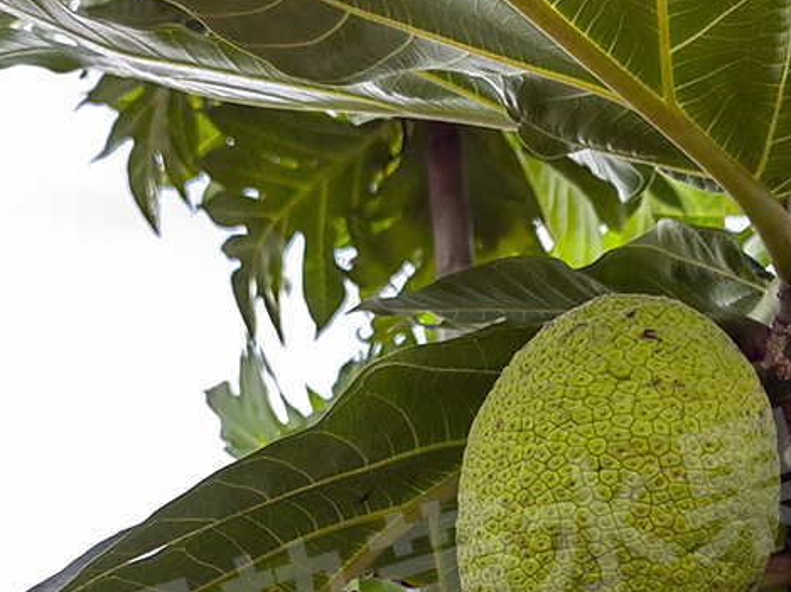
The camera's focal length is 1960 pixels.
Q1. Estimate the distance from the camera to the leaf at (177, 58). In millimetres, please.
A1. 973 mm

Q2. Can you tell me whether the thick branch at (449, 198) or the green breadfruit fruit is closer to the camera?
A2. the green breadfruit fruit

